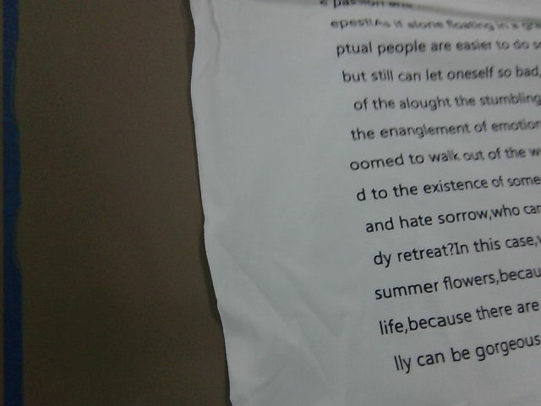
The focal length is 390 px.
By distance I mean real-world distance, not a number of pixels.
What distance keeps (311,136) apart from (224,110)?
6.2 centimetres

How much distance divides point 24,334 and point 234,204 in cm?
14.2

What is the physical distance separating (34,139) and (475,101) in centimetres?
30.7

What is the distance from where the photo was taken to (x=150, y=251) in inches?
9.52

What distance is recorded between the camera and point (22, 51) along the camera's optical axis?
254 mm

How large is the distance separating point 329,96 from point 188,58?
102 mm

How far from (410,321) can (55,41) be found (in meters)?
0.30

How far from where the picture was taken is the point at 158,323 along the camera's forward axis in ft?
0.77

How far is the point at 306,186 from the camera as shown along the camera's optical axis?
0.873 ft

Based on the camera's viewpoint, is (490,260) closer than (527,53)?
Yes

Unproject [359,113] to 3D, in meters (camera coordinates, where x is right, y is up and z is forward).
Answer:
(0.063, 0.065, 0.280)

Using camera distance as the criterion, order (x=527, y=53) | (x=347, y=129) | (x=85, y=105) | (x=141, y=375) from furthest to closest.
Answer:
1. (x=527, y=53)
2. (x=347, y=129)
3. (x=85, y=105)
4. (x=141, y=375)

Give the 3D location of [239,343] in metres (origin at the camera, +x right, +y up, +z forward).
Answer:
(-0.019, -0.084, 0.239)

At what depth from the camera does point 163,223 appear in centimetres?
24.7

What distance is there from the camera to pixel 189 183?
255 mm

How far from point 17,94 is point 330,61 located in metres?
0.21

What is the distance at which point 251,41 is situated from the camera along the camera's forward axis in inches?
11.06

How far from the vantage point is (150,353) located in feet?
0.76

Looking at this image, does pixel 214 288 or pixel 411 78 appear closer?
pixel 214 288

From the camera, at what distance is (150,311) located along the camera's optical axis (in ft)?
0.77

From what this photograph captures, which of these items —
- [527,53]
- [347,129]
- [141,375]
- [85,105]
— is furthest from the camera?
[527,53]

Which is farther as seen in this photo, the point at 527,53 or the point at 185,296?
the point at 527,53

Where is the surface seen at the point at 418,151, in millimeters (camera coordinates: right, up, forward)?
(104, 38, 279)
